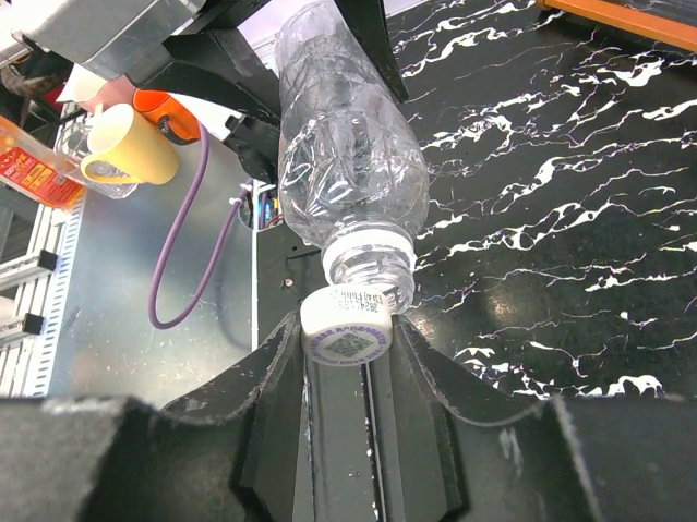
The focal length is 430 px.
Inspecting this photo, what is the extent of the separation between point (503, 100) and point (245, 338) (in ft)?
1.311

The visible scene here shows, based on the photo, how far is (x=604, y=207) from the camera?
0.395 metres

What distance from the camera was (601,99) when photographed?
0.436m

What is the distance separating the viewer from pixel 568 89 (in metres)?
0.454

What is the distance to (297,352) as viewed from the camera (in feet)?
0.342

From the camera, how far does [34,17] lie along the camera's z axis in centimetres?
10.0

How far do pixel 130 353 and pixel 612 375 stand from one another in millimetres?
543

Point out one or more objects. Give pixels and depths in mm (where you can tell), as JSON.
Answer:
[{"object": "clear bottle", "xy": [347, 162]}, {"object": "small white cap", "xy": [347, 329], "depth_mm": 125}]

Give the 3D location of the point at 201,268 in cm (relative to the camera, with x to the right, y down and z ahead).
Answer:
(-19.3, 1.0, 56.1)

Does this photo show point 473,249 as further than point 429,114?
No

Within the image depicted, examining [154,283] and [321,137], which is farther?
[154,283]

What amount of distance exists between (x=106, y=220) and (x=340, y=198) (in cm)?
66.0

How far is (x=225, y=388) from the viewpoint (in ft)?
0.269

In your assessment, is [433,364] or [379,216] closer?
[433,364]

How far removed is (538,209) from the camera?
41.9cm

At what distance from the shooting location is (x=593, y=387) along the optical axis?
345 mm

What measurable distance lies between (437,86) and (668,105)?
0.788 feet

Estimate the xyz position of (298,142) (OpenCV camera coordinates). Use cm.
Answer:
(-1.9, -4.4, 15.9)
